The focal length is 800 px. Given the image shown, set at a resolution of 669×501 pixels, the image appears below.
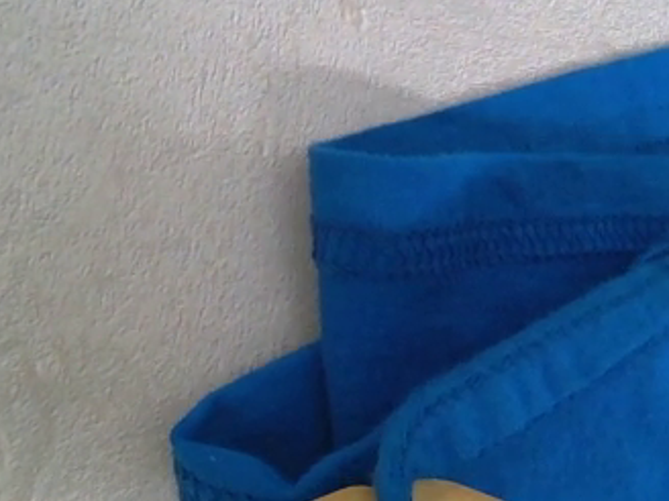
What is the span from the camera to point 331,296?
0.413ft

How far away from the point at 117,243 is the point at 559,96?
0.272ft

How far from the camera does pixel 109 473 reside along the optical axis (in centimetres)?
11.9

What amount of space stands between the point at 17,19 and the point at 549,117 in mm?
90

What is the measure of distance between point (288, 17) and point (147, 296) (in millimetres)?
50

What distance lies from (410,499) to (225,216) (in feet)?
0.186

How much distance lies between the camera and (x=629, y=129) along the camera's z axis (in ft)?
0.486

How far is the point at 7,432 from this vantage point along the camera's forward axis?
11.5 cm

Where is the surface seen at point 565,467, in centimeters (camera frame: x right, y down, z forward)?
(3.4, 3.1, 11.4)

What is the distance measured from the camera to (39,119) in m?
0.116

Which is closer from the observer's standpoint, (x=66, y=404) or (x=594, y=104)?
(x=66, y=404)

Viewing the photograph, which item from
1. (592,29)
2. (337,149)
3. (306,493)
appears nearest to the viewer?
(306,493)

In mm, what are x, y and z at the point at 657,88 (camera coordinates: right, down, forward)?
(63, -32, 151)

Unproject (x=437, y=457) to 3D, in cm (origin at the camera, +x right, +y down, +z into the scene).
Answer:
(1.3, 2.6, 9.9)

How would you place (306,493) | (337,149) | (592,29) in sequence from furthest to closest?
(592,29), (337,149), (306,493)

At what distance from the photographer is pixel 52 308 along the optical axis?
11.6 centimetres

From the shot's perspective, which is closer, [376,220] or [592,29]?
[376,220]

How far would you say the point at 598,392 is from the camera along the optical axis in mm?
116

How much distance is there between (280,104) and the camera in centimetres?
12.8

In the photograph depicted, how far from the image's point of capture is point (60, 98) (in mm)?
117

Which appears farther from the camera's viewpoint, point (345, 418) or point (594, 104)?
point (594, 104)

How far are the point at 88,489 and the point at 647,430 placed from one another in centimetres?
8.5

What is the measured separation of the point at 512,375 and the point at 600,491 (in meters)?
0.025
